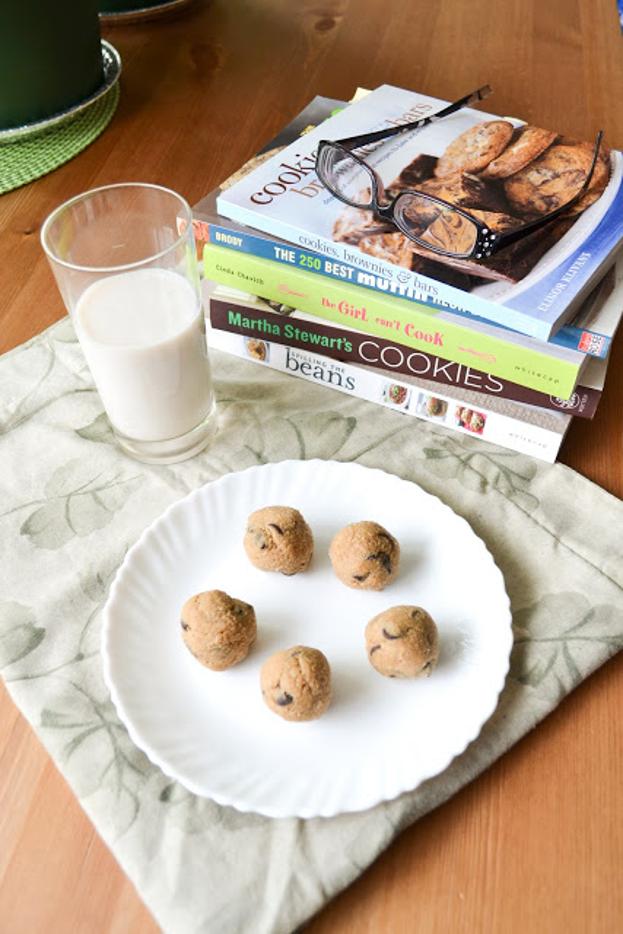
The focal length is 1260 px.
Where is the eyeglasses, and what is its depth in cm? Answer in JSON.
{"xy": [420, 205], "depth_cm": 67.5}
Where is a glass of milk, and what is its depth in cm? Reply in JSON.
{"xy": [137, 314], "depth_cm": 64.0}
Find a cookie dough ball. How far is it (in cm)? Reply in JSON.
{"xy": [218, 629], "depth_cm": 57.1}
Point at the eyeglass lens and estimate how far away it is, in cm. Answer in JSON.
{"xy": [435, 225], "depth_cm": 66.8}
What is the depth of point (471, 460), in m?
0.681
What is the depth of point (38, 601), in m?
0.621
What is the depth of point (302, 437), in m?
0.698
